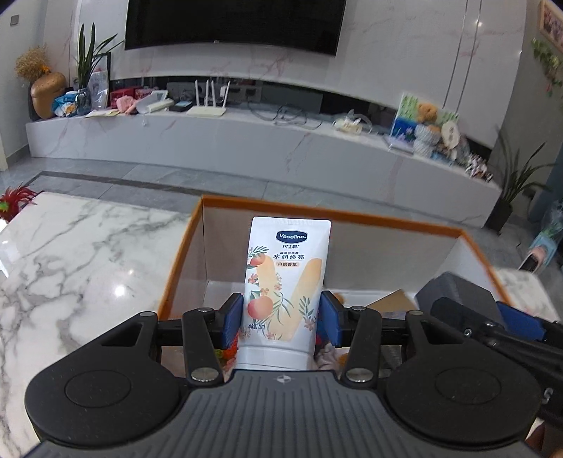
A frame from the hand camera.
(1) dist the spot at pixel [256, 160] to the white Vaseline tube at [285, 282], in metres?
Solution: That's roughly 1.230 metres.
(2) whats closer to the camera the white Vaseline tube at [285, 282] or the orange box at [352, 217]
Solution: It looks like the white Vaseline tube is nearer.
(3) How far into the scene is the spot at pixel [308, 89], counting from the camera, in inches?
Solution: Roughly 52.4 inches.
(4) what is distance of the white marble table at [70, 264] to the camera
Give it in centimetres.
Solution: 27.4 centimetres.
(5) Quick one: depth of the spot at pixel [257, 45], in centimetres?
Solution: Depth: 109.7 centimetres.
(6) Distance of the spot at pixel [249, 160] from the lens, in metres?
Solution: It's roughly 1.306 metres from the lens.
